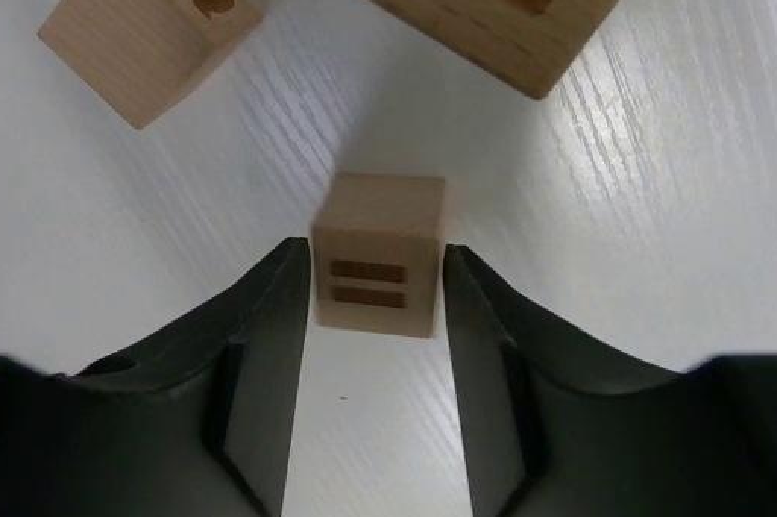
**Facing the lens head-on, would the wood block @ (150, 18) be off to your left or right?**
Right

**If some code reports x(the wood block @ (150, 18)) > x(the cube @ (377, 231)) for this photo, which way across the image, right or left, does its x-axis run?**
Left

